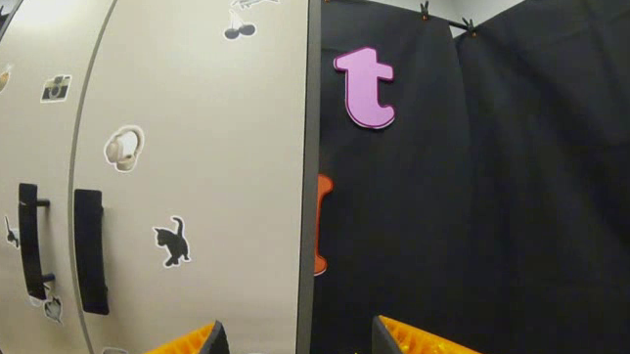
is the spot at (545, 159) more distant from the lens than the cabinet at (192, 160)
Yes
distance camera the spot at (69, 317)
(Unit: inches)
Roughly 9.4 inches
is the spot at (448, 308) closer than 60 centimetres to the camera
No
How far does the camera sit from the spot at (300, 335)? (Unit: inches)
Roughly 12.8 inches
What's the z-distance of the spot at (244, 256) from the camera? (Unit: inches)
Roughly 12.1 inches
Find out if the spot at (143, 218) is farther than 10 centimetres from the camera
Yes
